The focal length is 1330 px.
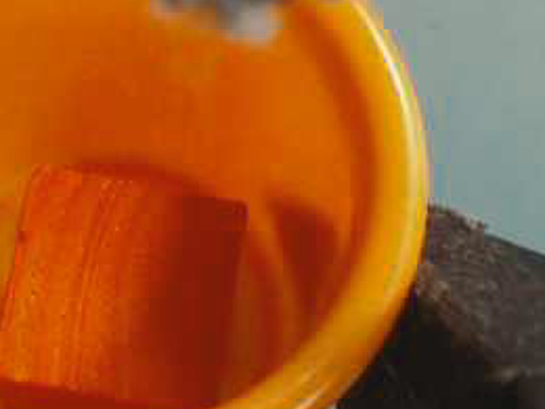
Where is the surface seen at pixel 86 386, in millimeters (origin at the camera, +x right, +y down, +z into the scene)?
(-18, 18, 130)

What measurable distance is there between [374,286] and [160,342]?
3.1 cm

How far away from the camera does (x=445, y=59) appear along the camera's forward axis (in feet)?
0.864

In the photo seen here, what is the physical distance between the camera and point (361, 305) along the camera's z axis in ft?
0.360

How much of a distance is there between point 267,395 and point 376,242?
1.7 centimetres

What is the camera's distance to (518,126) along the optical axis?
25.9cm

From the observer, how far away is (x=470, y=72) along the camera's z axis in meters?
0.263

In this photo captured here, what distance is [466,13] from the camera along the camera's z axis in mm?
267

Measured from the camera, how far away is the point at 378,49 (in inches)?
4.79

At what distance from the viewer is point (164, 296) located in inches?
5.33

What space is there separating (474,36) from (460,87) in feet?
0.038

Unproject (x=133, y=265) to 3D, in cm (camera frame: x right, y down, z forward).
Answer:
(-1.4, 0.6, 13.6)

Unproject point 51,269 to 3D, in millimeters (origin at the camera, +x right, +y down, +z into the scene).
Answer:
(-22, 7, 135)

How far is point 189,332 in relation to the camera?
13.4cm

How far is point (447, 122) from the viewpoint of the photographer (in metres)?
0.258
